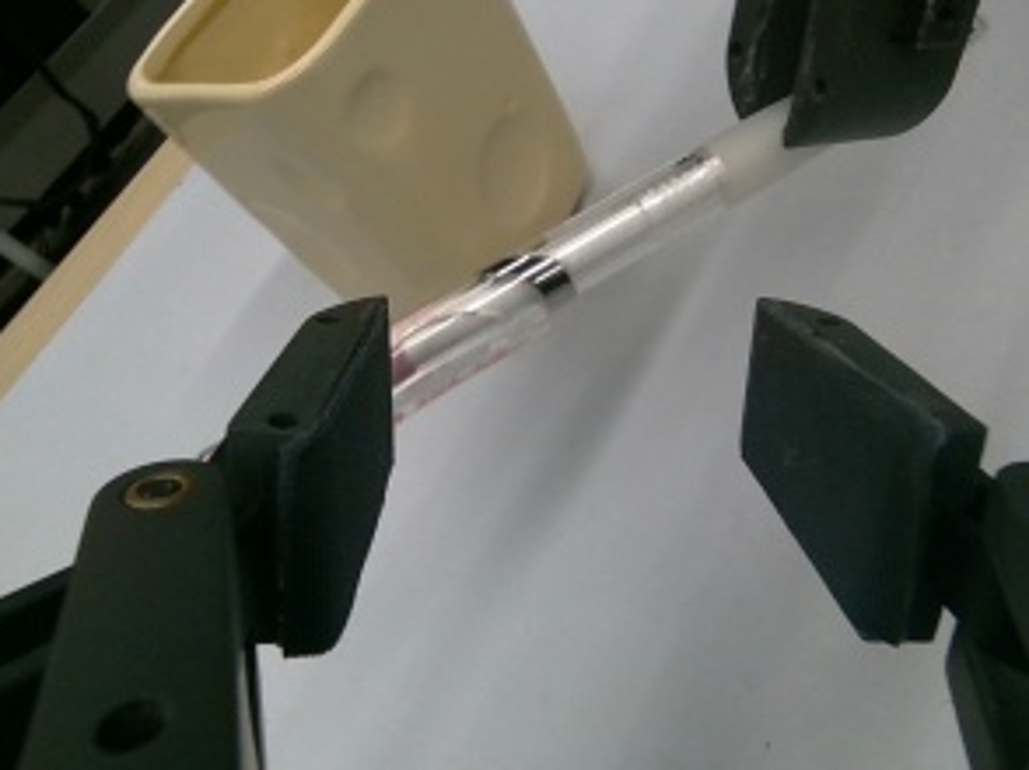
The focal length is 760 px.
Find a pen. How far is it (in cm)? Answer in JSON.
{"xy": [568, 253], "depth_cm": 12.1}
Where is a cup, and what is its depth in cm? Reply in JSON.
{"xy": [358, 89], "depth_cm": 17.6}
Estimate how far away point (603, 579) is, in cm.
19.4
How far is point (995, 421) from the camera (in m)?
0.174
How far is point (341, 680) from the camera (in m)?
0.211
